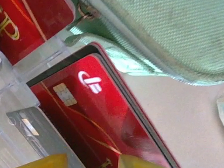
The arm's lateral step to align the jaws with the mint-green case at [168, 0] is 0.037 metres to the right.
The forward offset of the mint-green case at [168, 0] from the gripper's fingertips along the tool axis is 0.051 metres.
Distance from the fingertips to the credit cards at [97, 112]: 0.022 metres.
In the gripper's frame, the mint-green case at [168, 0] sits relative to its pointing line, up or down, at 0.057 metres up.
